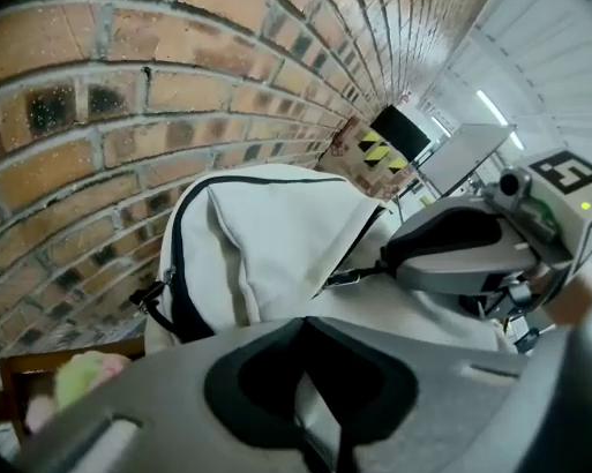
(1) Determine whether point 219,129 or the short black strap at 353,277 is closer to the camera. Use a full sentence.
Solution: Looking at point 219,129 and the short black strap at 353,277, the camera sits closer to the short black strap at 353,277.
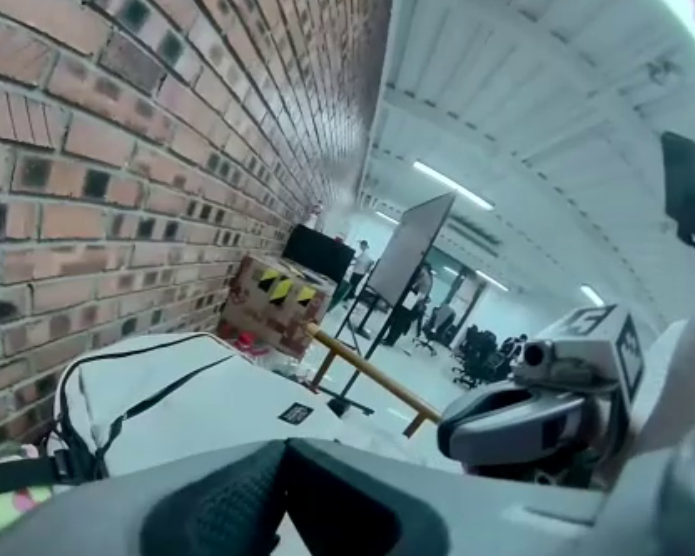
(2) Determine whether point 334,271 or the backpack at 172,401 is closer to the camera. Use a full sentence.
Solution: Looking at point 334,271 and the backpack at 172,401, the camera sits closer to the backpack at 172,401.
